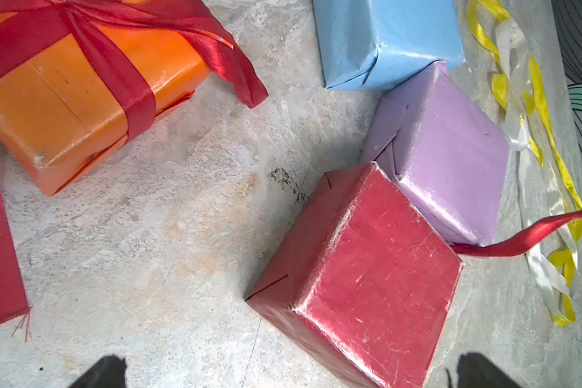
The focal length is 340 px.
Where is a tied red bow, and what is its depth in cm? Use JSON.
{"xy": [59, 3], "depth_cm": 17.6}
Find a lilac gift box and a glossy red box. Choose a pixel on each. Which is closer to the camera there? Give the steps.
Lilac gift box: at (441, 159), depth ≈ 31.1 cm
Glossy red box: at (358, 284), depth ≈ 24.7 cm
Depths: 24.7 < 31.1
Closer: glossy red box
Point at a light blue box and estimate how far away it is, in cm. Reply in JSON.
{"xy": [383, 3], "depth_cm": 31.0}
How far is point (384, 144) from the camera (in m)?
0.327
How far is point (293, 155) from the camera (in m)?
0.331
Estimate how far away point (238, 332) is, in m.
0.274
